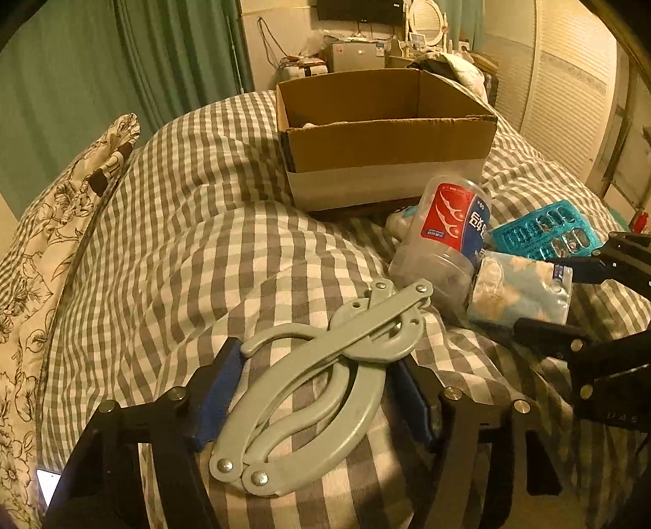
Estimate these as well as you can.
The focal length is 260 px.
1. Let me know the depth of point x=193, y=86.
1.507 metres
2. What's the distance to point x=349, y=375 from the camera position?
0.097 metres
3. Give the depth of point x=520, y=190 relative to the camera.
0.220 metres
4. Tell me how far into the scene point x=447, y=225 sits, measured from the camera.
0.161 metres
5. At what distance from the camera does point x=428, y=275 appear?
0.160 metres
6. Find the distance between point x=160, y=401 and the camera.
0.063 metres
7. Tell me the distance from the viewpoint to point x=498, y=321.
0.139 metres
